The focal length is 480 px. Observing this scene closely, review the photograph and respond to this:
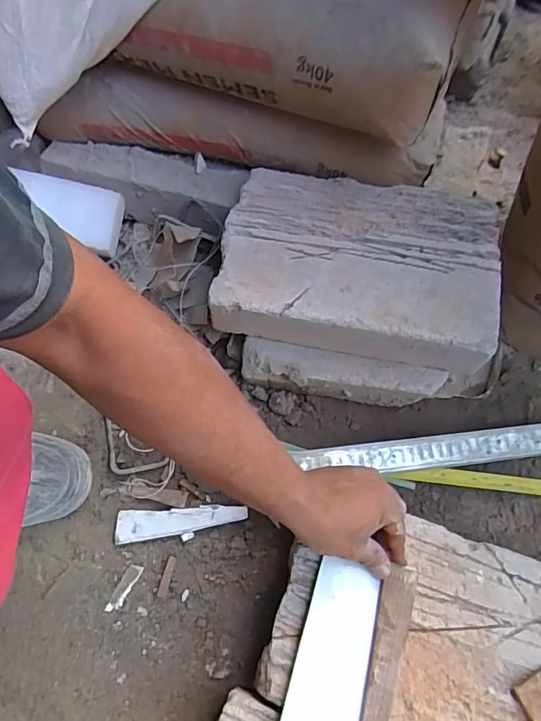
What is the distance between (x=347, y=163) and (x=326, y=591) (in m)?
0.468

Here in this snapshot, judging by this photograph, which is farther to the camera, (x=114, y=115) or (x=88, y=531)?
(x=114, y=115)

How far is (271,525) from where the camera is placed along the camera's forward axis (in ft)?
1.794

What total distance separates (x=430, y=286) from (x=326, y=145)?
0.684 feet

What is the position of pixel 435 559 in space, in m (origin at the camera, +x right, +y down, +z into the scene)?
(0.161, 0.194, 0.464)

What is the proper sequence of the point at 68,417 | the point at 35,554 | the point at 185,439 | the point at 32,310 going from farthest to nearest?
1. the point at 68,417
2. the point at 35,554
3. the point at 185,439
4. the point at 32,310

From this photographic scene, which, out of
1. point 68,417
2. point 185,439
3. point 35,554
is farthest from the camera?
point 68,417

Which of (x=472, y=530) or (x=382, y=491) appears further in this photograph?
(x=472, y=530)

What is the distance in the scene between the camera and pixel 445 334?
47.9 centimetres

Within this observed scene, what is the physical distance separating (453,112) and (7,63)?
2.250 feet

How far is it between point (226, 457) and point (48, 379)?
363mm

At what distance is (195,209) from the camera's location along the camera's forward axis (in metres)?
0.623

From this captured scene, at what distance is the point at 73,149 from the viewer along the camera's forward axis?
670 mm

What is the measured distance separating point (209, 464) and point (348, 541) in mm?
139

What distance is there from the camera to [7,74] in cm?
54.5

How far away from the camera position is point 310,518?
0.389m

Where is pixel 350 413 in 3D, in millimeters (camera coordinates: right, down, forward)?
(101, 67, 604)

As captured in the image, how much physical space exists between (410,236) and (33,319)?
16.14 inches

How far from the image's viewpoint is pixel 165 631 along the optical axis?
500mm

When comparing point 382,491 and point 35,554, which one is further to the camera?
point 35,554

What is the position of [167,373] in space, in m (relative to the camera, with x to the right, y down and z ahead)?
(-0.066, 0.008, 0.309)

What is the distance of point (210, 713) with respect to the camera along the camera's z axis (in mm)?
473

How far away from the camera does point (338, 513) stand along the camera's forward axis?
397mm
